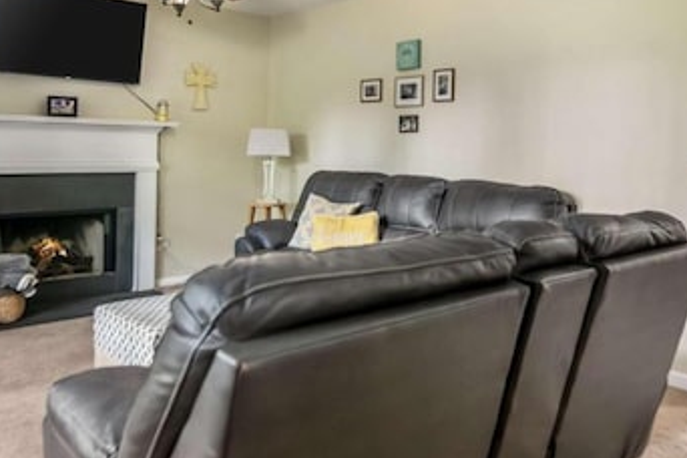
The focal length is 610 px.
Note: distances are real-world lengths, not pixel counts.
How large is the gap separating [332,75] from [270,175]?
40.2 inches

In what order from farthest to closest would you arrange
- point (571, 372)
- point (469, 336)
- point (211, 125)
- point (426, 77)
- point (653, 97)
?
point (211, 125) → point (426, 77) → point (653, 97) → point (571, 372) → point (469, 336)

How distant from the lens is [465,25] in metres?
4.09

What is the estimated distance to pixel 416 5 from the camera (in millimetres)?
4374

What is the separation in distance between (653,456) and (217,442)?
84.5 inches

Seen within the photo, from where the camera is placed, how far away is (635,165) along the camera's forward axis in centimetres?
335

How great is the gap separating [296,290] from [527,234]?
2.42ft

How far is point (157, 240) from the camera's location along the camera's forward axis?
5105 millimetres

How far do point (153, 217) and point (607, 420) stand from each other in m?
3.83

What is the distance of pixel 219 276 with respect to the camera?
1.07 metres

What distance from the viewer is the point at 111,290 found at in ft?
16.0

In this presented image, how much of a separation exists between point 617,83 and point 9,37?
3914 mm

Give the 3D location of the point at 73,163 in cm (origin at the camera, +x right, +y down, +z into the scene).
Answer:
(-202, -50, 450)

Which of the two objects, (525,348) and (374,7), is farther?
(374,7)

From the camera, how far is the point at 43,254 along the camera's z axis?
4580mm

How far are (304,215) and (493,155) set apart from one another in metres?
1.36

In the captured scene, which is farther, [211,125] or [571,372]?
[211,125]

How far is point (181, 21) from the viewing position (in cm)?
496

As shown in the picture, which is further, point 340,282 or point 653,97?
point 653,97

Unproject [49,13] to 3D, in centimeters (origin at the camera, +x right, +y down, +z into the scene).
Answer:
(-208, -152, 411)

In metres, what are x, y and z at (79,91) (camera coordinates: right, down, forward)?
(-2.02, -1.06, 4.53)

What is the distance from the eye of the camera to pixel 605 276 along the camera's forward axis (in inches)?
66.7

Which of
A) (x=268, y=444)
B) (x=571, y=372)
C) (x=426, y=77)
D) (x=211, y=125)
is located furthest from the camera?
(x=211, y=125)
